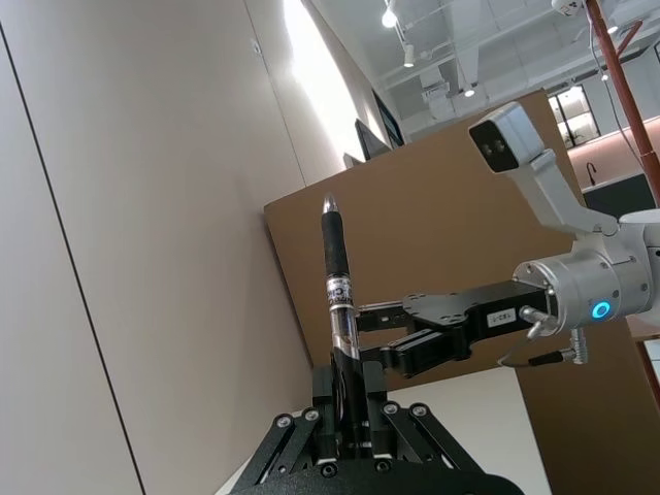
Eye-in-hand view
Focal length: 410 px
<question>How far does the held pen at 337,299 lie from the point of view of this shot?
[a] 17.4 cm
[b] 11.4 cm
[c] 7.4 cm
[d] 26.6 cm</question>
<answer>a</answer>
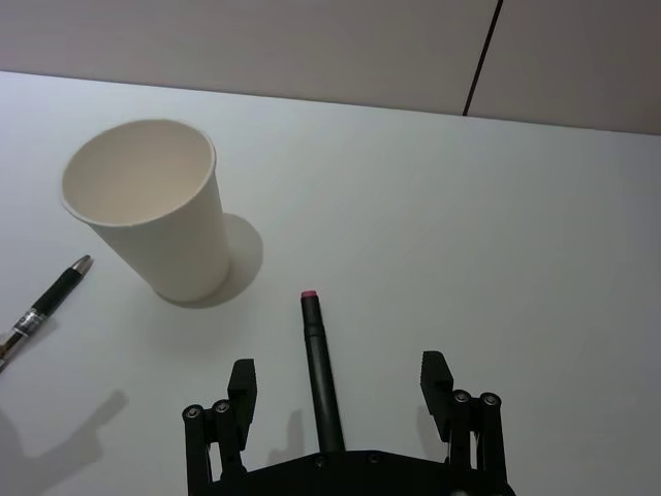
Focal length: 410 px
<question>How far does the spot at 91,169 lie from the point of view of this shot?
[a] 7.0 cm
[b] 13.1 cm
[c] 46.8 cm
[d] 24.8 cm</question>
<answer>d</answer>
